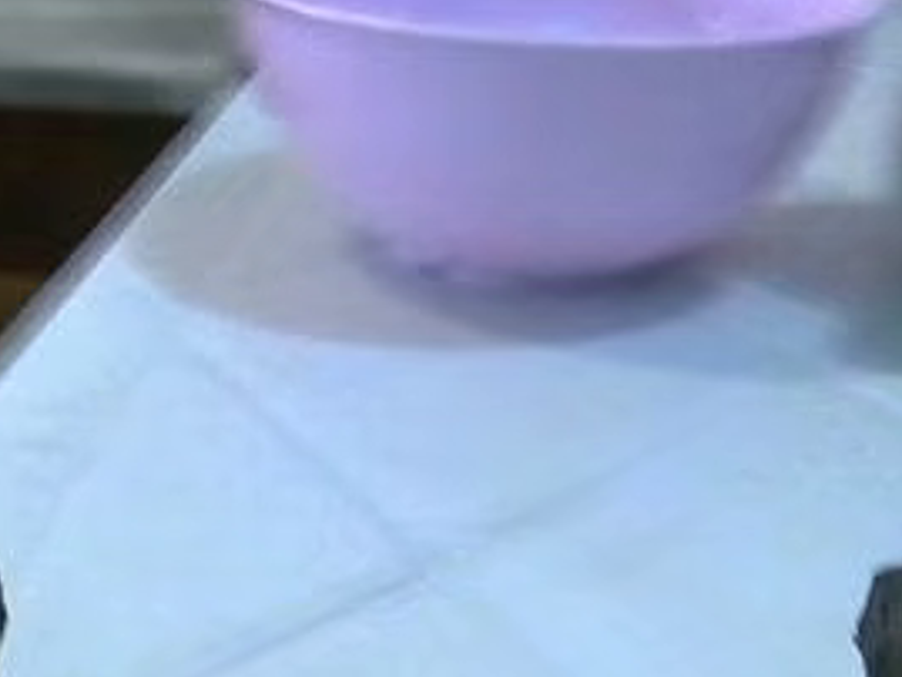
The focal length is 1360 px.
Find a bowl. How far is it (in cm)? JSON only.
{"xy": [524, 98], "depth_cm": 24.7}
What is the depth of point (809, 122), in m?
0.270
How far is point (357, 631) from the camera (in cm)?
20.0
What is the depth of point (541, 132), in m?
0.253
